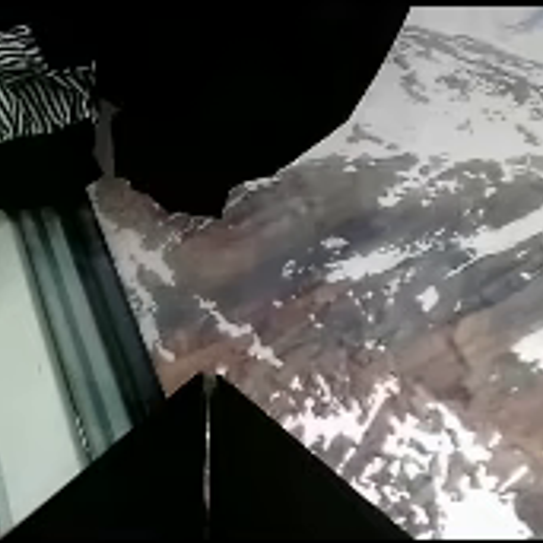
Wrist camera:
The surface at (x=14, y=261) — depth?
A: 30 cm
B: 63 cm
B

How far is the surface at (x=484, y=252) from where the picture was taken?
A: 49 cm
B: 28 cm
A

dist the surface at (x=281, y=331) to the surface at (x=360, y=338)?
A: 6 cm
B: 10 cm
A

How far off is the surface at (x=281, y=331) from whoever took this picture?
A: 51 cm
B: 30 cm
A

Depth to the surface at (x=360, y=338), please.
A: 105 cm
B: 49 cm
B

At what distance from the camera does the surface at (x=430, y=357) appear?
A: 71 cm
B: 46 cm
B

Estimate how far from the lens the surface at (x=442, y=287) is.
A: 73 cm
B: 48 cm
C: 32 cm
B

